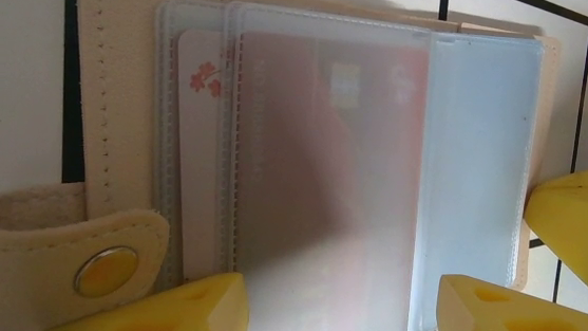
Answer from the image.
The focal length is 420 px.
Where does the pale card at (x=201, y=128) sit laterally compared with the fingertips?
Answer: 2.9 cm to the left
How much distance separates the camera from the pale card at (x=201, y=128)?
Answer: 8.6 cm
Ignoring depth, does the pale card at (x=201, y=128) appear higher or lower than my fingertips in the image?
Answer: higher
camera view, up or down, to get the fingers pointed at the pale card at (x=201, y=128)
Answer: up
